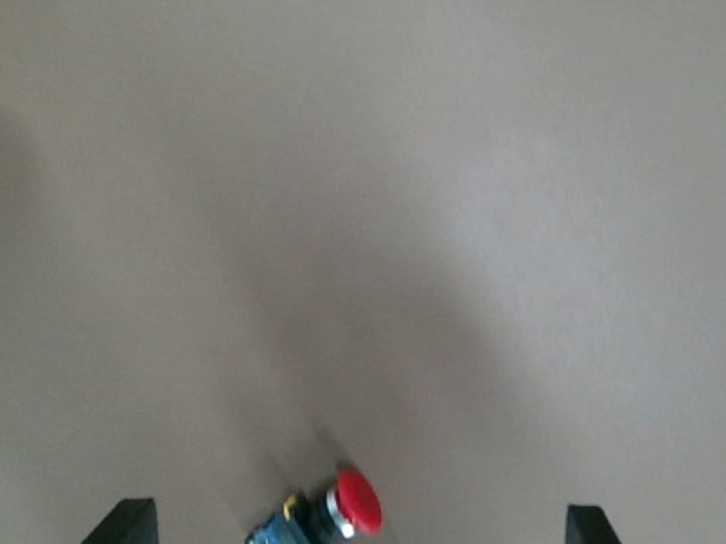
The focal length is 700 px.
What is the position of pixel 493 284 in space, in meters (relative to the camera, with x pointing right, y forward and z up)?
(0.077, 0.403, -0.007)

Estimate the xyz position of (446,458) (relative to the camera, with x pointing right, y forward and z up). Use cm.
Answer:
(5.0, 41.1, -11.1)

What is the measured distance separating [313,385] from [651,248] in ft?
0.70

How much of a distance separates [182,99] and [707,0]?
0.31m

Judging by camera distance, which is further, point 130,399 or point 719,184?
point 130,399

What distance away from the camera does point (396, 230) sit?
1.346ft

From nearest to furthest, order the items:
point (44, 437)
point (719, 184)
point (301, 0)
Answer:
1. point (719, 184)
2. point (301, 0)
3. point (44, 437)

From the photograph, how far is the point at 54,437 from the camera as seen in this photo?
44.7cm

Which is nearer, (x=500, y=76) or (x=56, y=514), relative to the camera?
(x=500, y=76)

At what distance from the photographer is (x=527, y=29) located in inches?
15.53

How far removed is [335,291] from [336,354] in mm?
38

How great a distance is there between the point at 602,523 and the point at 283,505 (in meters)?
0.32

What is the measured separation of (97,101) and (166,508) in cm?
25.3

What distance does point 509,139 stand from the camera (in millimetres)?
399

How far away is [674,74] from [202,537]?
395 mm

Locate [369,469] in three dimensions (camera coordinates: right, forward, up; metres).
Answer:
(0.004, 0.418, -0.118)

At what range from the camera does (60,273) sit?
0.44 metres

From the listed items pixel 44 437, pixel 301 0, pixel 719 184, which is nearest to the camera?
pixel 719 184

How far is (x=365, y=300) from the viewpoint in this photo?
0.41 m

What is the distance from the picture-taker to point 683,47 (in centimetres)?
38.2

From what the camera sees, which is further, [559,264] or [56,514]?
[56,514]

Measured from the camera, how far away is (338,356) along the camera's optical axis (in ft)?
1.37

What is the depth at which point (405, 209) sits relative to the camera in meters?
0.41
